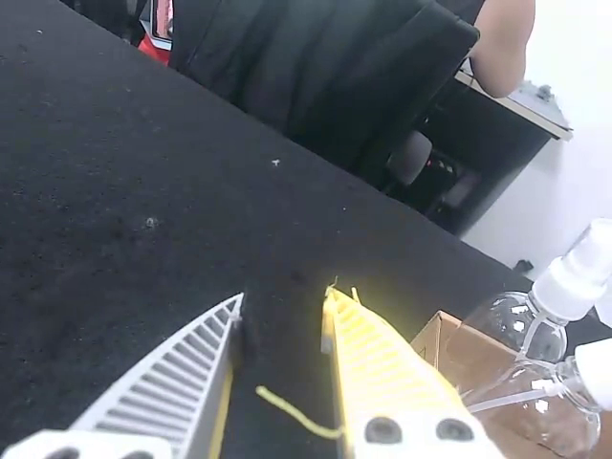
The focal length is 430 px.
In terms of distance to the camera, between point <22, 314> and point <202, 303> the larger belongs to point <202, 303>.
The depth of point <61, 81> is 35cm.
The additional distance from the camera to point <469, 278>, beyond point <587, 297>, is 22cm.
Seen from the camera, of point <460, 278> and point <135, 273> the further one is point <460, 278>.
The Euclidean distance from point <22, 314> to point <202, 303> measures 9cm.
